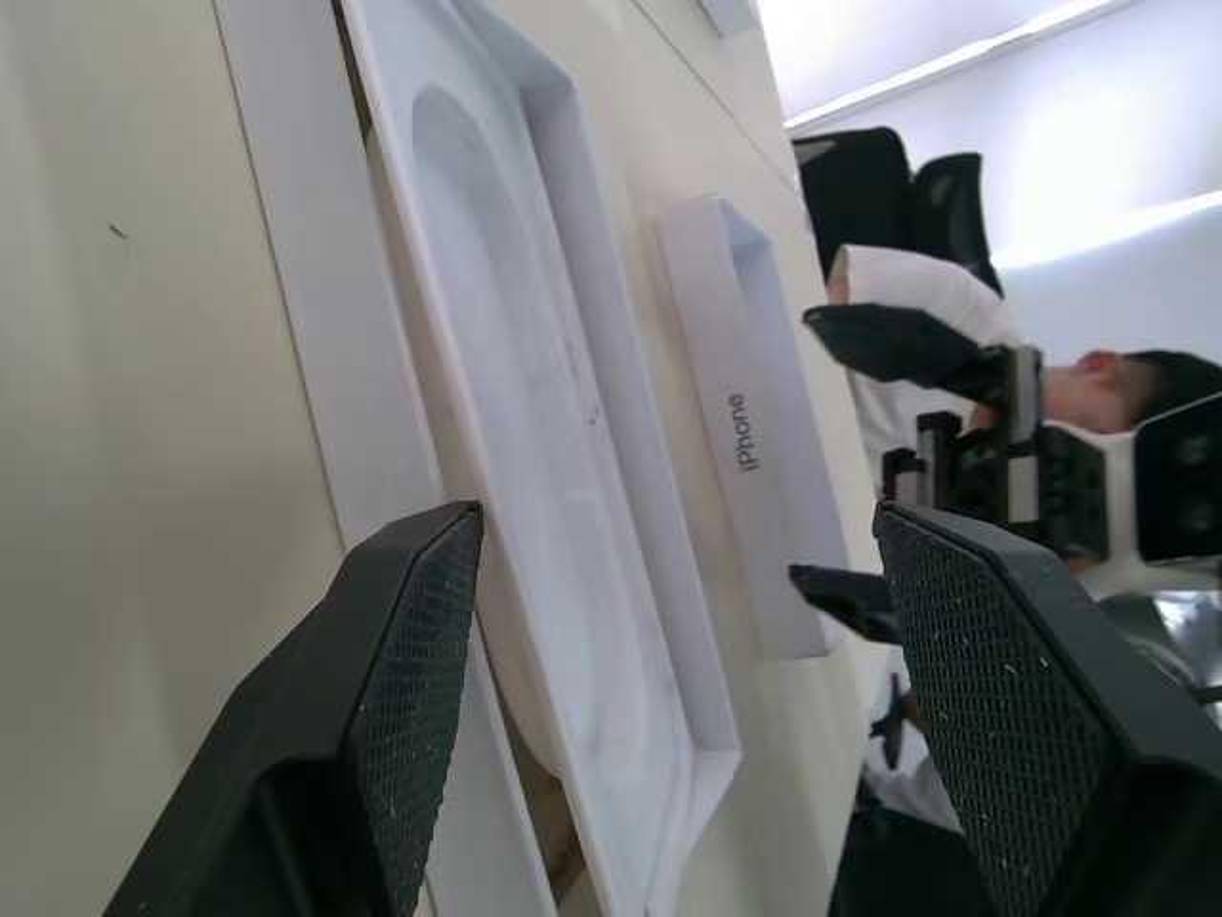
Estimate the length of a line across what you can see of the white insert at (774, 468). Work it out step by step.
Physical size ≈ 20.3 cm
Edge pixels: (710, 198), (818, 653)
Size in the image = √((818 - 710)² + (653 - 198)²) = 468 px
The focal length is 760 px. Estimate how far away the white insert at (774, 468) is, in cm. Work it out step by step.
Distance from the camera = focal length · physical size / size in the image = 760 · 20.3 / 468 = 33.0 cm
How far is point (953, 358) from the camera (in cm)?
23.6
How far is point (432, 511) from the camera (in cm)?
10.7
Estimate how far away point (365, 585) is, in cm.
7.6
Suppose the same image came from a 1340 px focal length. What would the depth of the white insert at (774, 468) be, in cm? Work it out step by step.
Distance from the camera = focal length · physical size / size in the image = 1340 · 20.3 / 468 = 58.1 cm
